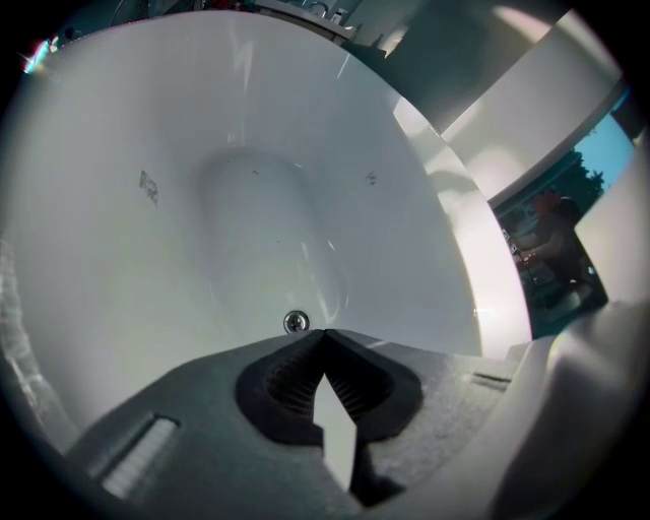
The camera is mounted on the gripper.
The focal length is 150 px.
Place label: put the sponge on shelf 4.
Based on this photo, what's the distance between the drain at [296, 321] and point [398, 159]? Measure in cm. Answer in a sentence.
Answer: Measured in 3D, the distance from the drain at [296, 321] to point [398, 159] is 50.4 centimeters.
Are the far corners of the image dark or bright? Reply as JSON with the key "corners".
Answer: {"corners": "dark"}
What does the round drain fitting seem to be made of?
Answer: It seems to be made of shiny metal.
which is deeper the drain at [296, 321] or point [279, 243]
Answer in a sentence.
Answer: Of the drain at [296, 321] and point [279, 243], the one sitting further away is point [279, 243].
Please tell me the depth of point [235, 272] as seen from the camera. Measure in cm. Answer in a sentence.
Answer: Relative to the camera, point [235, 272] sits at a depth of 37.9 centimeters.
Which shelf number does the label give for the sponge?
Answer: The label says the sponge goes on shelf 4.
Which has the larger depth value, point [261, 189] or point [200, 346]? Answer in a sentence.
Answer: Comparing point [261, 189] with point [200, 346], the object at greater depth is point [261, 189].
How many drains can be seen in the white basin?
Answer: There is one drain in the white basin.
